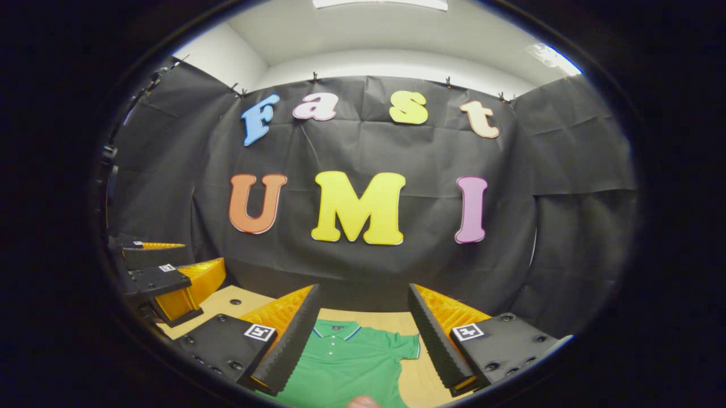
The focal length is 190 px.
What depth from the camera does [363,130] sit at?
74.5 cm

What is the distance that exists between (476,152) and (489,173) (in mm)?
131

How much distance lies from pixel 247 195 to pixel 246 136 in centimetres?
37.2

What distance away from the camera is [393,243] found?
664mm

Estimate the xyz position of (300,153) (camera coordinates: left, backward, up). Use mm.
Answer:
(278, -732, 277)

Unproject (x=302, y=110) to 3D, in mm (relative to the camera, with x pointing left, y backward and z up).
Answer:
(318, -763, 573)

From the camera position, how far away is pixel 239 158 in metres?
0.710

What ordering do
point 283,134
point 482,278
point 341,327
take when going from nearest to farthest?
point 341,327 → point 482,278 → point 283,134

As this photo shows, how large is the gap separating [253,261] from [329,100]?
3.141 feet

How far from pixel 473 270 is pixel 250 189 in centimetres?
105.3

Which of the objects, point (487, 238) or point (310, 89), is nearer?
point (487, 238)

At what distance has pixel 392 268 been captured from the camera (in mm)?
651

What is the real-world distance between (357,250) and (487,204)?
593 millimetres

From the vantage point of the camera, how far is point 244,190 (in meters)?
0.689

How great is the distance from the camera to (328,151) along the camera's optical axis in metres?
0.727

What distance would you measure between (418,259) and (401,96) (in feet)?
2.973

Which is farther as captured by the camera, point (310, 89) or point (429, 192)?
point (310, 89)

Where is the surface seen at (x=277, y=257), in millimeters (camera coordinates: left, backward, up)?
(358, -662, -227)

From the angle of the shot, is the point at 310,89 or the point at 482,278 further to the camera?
the point at 310,89

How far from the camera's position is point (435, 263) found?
64.9cm

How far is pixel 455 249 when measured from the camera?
65.0 centimetres

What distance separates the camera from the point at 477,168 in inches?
27.03

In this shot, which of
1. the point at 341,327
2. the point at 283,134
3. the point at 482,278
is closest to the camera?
the point at 341,327
